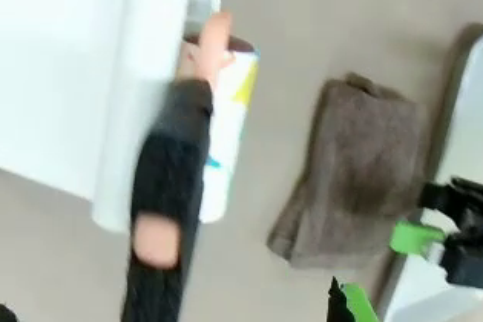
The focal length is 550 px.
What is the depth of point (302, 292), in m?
0.50
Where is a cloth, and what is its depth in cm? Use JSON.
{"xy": [362, 178], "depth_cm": 43.3}
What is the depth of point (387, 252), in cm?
54.8
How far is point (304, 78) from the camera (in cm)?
39.5
